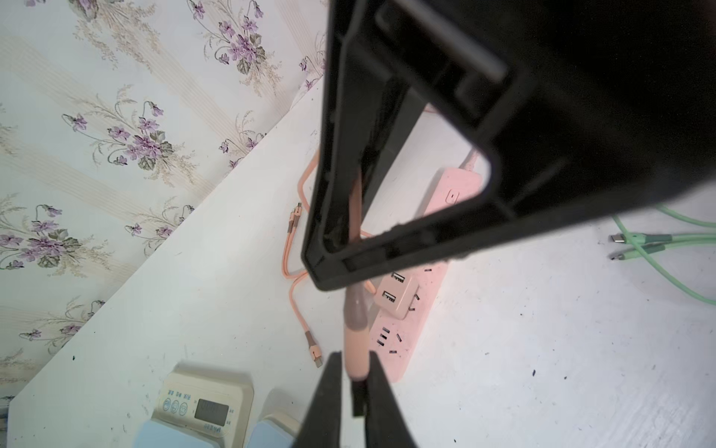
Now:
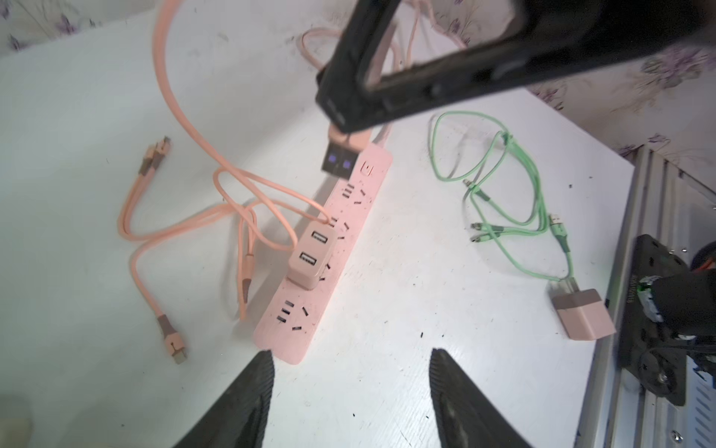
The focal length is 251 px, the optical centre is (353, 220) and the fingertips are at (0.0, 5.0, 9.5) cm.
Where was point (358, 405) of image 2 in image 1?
[458, 432]
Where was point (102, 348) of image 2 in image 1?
[280, 350]
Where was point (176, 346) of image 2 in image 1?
[316, 354]
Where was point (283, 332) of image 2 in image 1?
[382, 354]
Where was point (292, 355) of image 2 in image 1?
[391, 375]
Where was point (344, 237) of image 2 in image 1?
[432, 269]
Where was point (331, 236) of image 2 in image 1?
[411, 272]
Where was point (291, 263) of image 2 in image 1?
[375, 300]
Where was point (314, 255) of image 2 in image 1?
[393, 293]
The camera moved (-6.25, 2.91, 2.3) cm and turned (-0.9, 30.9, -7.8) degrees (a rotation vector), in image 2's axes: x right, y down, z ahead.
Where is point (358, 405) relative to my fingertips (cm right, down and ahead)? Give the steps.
Match in image 1: (458, 432)
Lens distortion: small
Corrected for the turn = (458, 432) rotated by (0.9, -30.9, 7.8) degrees = (289, 419)
Shift in x = 289 - 358 = -69 px
Pixels from centre = 289 - 353 = -64 px
Depth = (focal length × move right - pixels from centre × move ahead) / shift = (251 × (-6.25) - (-64) × 2.3) / (-69) = (-1568.75 - (-147.2)) / (-69) = -1421.55 / (-69) = 20.6 cm
Right of the camera ≈ 0.4 cm
Down from the camera ≈ 14.2 cm
Offset = (right, down, depth) - fingertips = (0.4, 14.2, 20.6) - (0.0, 5.0, 9.5) = (0.4, 9.2, 11.1) cm
Between the fingers? no
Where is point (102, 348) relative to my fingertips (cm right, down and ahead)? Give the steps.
Match in image 1: (280, 350)
Lens distortion: small
Corrected for the turn = (280, 350) rotated by (0.9, -30.9, 7.8) degrees = (56, 373)
Shift in x = 56 - 102 = -46 px
Pixels from centre = 56 - 353 = -297 px
Depth = (focal length × move right - pixels from centre × move ahead) / shift = (251 × (-6.25) - (-297) × 2.3) / (-46) = (-1568.75 - (-683.1)) / (-46) = -885.65 / (-46) = 19.3 cm
Right of the camera ≈ -19.3 cm
Down from the camera ≈ 9.2 cm
Offset = (right, down, depth) - fingertips = (-19.3, 9.2, 19.3) - (0.0, 5.0, 9.5) = (-19.3, 4.2, 9.8) cm
Between the fingers? no
